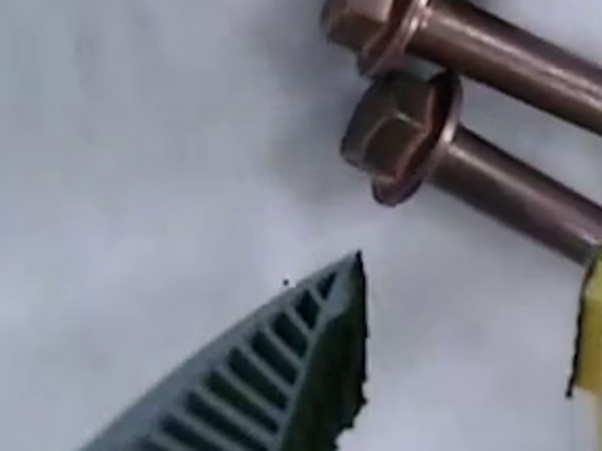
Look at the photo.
1. what is distance of the point at x=435, y=105 to the camera
Give it in cm.
13 centimeters
2. Let me know the depth of the point at x=395, y=347. Give it in cm.
15 centimeters
3. The point at x=273, y=418 — depth (cm)?
10 centimeters
4. quick q: the point at x=311, y=372 farther from cam than the point at x=565, y=120? Return a boolean.
False
5. I want to know how far the point at x=443, y=210 is from the camera. Give it in cm.
15 centimeters
6. What's the camera's distance to the point at x=443, y=61 (cm)?
13 centimeters
